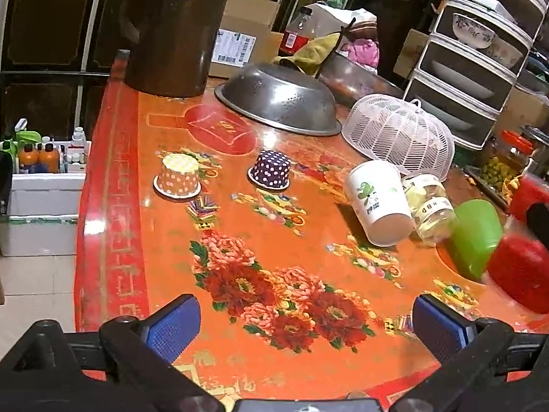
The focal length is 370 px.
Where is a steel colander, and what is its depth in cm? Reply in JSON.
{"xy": [278, 103], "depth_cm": 61.4}
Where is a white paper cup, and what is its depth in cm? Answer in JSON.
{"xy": [377, 196], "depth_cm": 38.7}
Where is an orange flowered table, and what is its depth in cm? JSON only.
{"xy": [188, 221], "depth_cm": 32.9}
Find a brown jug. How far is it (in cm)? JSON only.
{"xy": [173, 23], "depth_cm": 51.1}
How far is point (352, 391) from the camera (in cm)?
23.9
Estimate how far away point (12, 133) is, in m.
0.959
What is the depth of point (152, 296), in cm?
24.6
